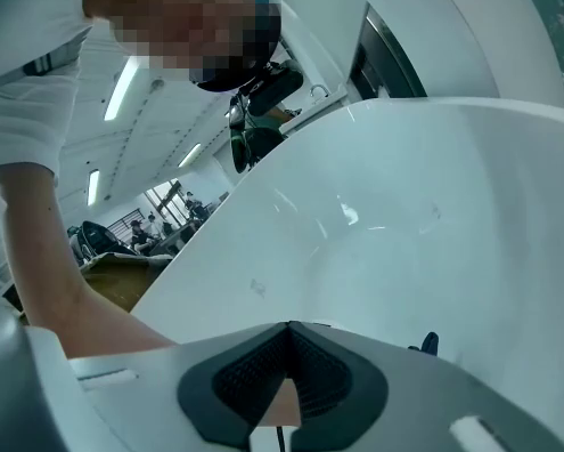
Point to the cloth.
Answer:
[427,344]

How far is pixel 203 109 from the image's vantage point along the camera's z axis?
3.691m

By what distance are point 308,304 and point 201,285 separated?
1.317 ft

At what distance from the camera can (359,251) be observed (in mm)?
656

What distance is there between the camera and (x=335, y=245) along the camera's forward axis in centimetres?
78.0

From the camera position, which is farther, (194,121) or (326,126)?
(194,121)

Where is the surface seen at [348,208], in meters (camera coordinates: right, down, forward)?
(0.312, -0.087, 0.782)

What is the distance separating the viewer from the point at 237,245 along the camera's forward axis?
0.546 metres

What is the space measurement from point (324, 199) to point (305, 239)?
218mm

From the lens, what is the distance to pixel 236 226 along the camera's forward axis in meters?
0.590

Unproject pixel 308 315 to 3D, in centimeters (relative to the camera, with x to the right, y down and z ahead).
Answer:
(9.4, 32.7, 57.7)

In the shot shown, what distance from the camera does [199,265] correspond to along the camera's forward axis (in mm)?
409

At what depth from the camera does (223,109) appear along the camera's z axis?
4054mm

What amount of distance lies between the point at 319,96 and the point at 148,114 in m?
3.227

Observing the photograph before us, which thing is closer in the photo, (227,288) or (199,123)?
(227,288)

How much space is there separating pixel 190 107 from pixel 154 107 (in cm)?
101.2

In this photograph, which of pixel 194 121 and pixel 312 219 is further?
pixel 194 121

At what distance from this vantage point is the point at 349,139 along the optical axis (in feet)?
2.249
